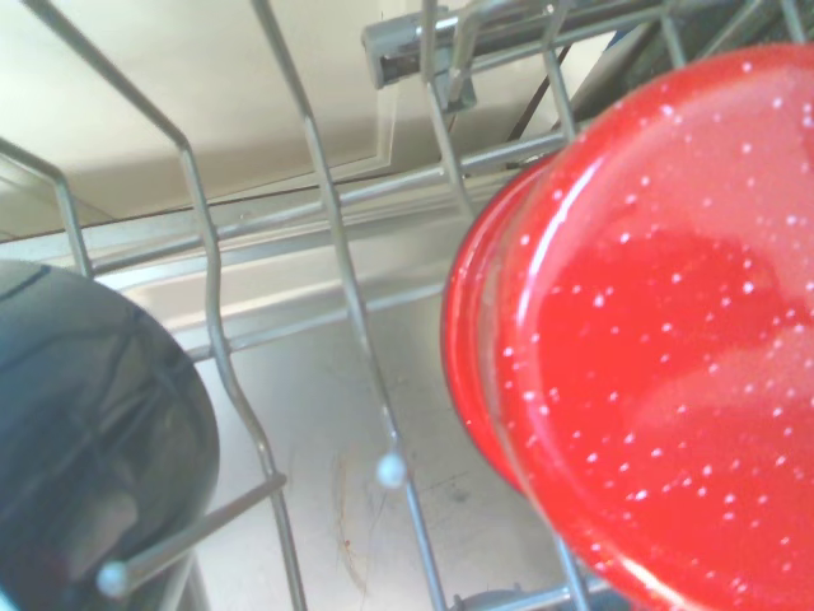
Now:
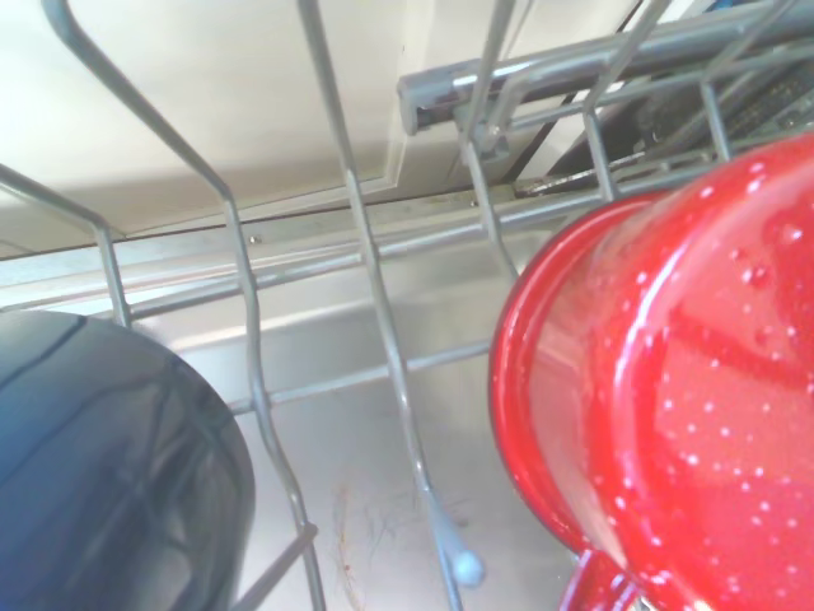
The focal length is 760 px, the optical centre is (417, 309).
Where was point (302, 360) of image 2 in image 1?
[295, 338]
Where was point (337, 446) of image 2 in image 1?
[333, 422]
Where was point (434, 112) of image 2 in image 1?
[400, 63]
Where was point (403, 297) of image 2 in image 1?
[395, 272]
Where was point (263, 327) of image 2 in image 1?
[255, 306]
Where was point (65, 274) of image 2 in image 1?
[54, 257]
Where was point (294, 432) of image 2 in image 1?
[289, 409]
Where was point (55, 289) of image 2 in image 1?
hidden
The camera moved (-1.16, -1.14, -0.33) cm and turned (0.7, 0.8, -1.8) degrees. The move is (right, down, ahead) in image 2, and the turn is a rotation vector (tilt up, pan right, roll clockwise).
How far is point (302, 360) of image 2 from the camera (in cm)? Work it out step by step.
Match in image 1: (295, 338)
Lens distortion: small
With the camera's turn undone = (295, 338) rotated by (-0.7, -0.8, 1.8) degrees = (283, 343)
Shift in x = 283 - 302 = -19 px
Pixels from centre = 283 - 417 = -134 px
Depth = (focal length * move right - pixels from centre * move ahead) / shift = (760 * (-1.16) - (-134) * (-0.33)) / (-19) = (-881.6 - 44.22) / (-19) = -925.82 / (-19) = 48.7 cm
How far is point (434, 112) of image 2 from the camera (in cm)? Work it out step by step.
Match in image 1: (400, 63)
Lens distortion: small
With the camera's turn undone = (400, 63) rotated by (-0.7, -0.8, 1.8) degrees = (397, 73)
Shift in y = 73 - 112 = -39 px
Pixels from centre = 73 - 309 = -236 px
Depth = (focal length * move down - pixels from centre * move ahead) / shift = (760 * (-1.14) - (-236) * (-0.33)) / (-39) = (-866.4 - 77.88) / (-39) = -944.28 / (-39) = 24.2 cm
